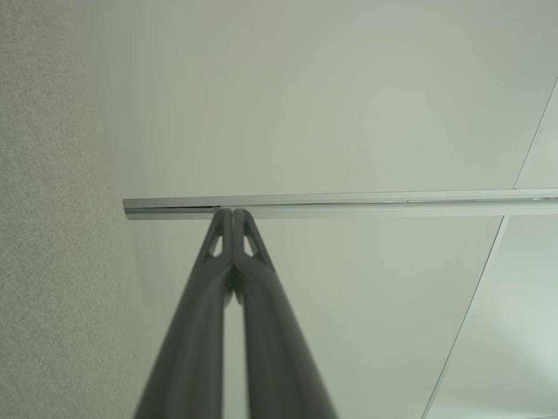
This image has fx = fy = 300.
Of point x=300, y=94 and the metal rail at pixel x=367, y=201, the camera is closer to point x=300, y=94.
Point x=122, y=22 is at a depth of 0.537 m.
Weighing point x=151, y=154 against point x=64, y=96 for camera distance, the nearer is point x=64, y=96.
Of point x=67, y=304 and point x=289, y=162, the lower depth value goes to point x=67, y=304.
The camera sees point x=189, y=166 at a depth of 0.688 m.
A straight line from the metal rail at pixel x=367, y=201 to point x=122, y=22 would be 0.679 m long.
